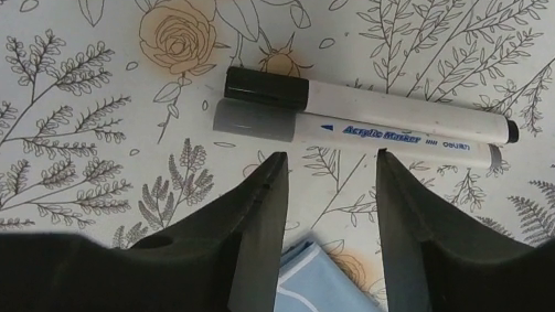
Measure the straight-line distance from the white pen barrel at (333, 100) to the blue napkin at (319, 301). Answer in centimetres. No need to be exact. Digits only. 11
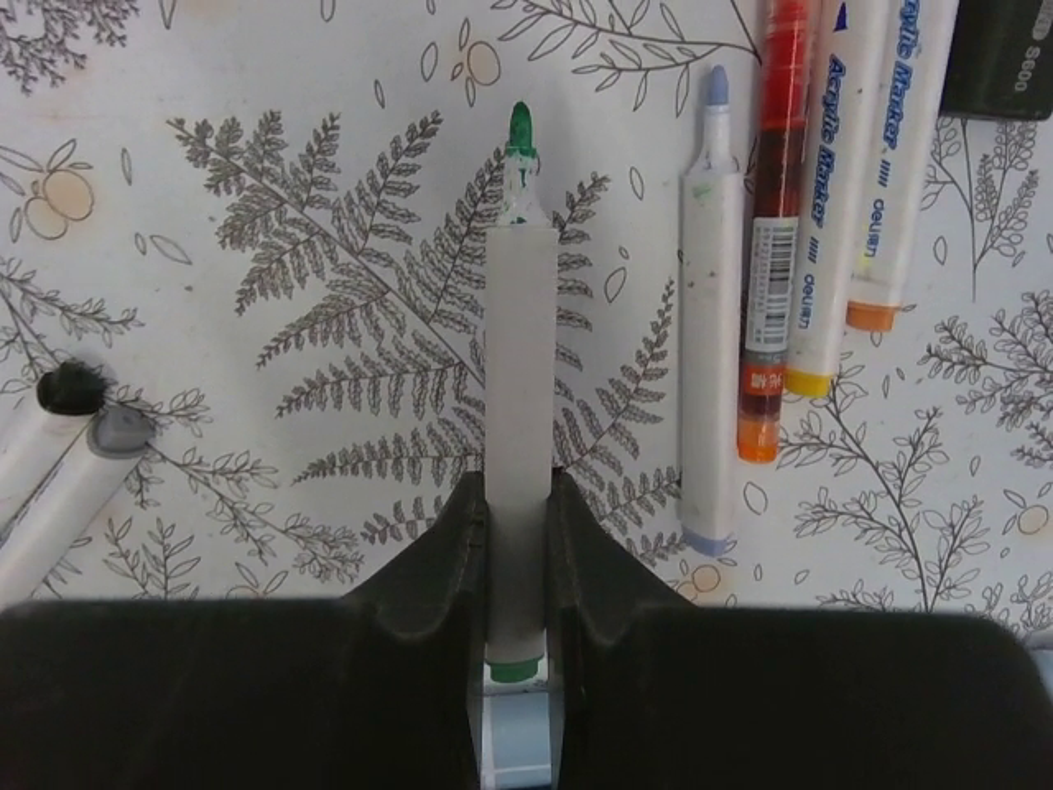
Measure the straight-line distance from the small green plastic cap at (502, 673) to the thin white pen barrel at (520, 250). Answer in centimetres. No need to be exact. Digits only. 8
